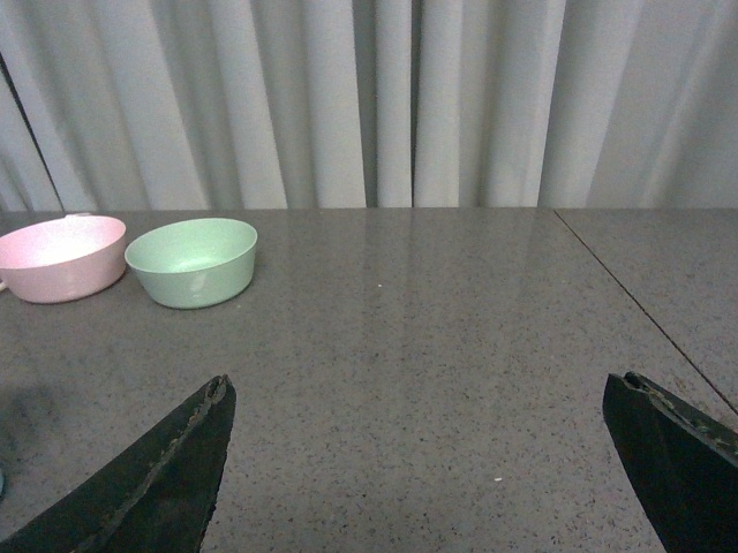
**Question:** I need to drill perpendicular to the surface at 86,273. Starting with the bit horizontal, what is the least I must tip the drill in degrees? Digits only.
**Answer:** 11

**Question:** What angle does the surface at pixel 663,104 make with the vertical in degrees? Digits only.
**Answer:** 4

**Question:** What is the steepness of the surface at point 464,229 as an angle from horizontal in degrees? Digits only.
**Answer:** 0

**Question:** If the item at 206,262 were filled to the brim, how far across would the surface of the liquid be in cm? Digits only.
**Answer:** 11.5

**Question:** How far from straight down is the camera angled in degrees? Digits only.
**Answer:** 61

